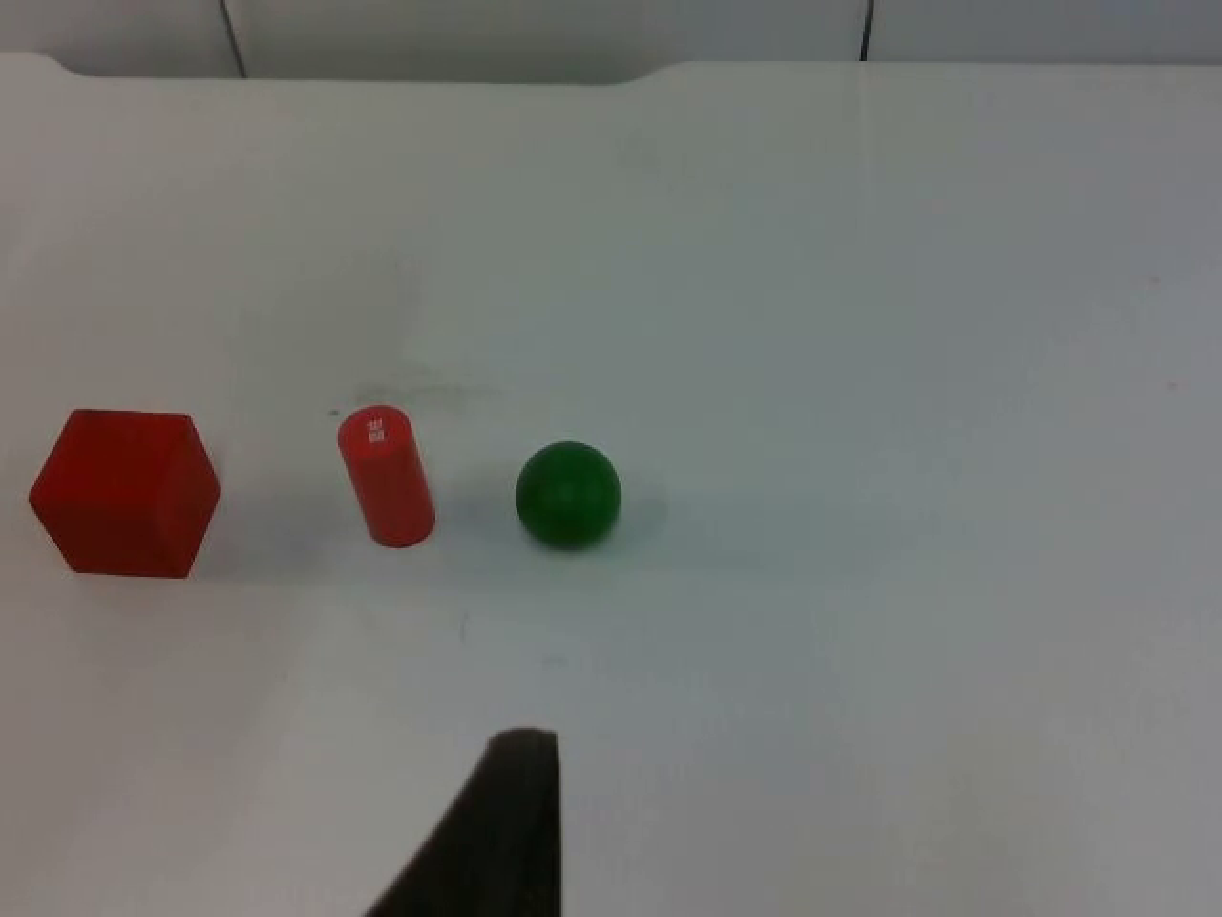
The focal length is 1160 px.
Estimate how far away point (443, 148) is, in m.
0.673
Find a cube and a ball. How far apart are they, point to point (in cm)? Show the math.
Cube: at (126, 490), depth: about 44.9 cm
Ball: at (566, 493), depth: about 45.9 cm
Gap in the image plane: about 16.7 cm
Depth gap = 45.9 - 44.9 = 1.0 cm
Distance = sqrt(gap in the image plane^2 + depth gap^2) = sqrt(16.7^2 + 1.0^2) = 16.7 cm
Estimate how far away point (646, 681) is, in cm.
44.1
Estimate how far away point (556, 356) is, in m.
0.558
